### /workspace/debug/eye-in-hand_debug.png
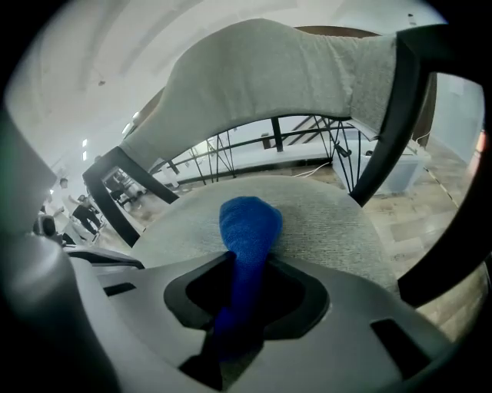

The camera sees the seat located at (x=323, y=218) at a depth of 12.0cm.
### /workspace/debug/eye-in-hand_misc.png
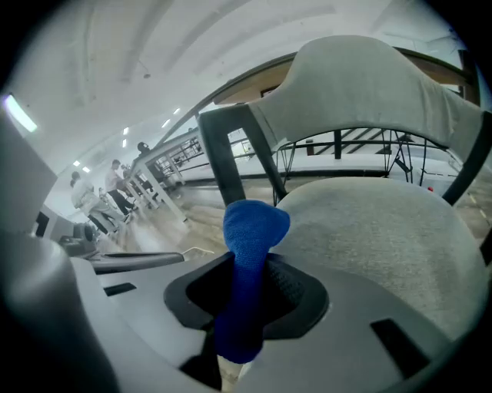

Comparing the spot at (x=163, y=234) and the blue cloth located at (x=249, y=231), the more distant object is the spot at (x=163, y=234).
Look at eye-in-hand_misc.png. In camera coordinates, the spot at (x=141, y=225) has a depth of 152.6cm.
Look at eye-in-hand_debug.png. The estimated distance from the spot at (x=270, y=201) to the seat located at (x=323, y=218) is 7.5cm.
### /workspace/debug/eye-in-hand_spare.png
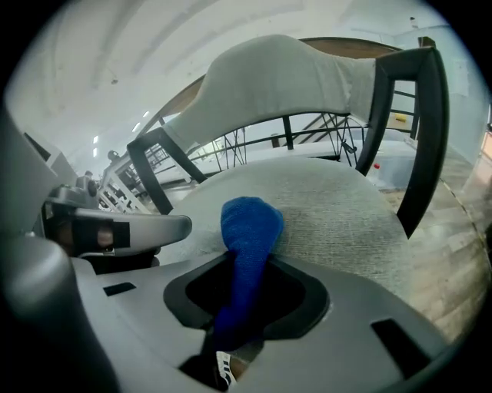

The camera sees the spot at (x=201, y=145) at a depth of 33.4cm.
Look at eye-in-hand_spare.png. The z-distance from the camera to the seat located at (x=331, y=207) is 12.7cm.
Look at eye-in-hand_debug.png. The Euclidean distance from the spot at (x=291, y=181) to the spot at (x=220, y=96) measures 24.9cm.
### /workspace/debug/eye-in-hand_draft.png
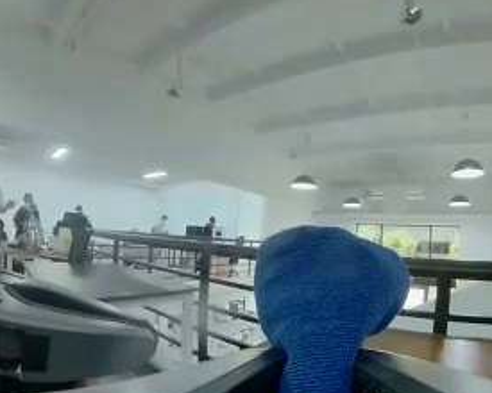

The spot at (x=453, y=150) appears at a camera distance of 408.7cm.
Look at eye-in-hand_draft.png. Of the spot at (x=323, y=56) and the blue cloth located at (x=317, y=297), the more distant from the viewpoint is the spot at (x=323, y=56).
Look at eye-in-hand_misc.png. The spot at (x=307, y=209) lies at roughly 18.8cm from the camera.
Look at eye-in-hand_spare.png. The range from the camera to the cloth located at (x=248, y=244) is 9.6cm.
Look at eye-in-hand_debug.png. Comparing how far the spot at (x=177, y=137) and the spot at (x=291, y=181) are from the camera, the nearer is the spot at (x=291, y=181).
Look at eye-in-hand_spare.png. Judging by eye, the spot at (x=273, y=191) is 18.8cm from the camera.
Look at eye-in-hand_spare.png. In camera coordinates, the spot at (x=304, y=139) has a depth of 206.0cm.
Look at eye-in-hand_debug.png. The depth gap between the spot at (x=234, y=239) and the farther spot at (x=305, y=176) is 71.4cm.
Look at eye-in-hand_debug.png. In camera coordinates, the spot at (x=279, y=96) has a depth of 17.9cm.
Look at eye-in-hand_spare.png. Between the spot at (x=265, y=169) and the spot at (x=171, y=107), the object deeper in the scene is the spot at (x=171, y=107).
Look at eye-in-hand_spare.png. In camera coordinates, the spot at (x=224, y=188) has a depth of 25.1cm.
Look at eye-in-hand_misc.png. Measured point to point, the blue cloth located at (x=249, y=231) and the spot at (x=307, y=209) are 13.2cm apart.
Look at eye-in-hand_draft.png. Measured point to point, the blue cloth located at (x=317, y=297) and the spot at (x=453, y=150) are 556.6cm apart.
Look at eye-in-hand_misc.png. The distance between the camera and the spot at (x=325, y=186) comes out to 22.3cm.
